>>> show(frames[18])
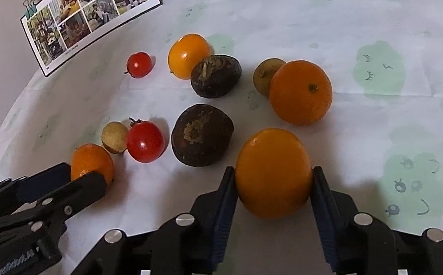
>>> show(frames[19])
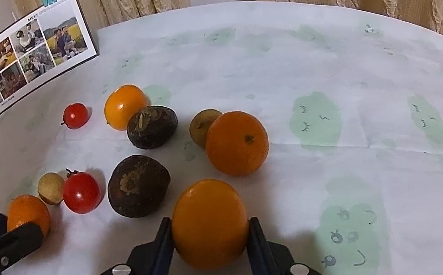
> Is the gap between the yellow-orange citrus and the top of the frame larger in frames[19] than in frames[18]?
yes
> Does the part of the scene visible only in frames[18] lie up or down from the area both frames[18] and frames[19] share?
down
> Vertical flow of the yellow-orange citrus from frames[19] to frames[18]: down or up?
up
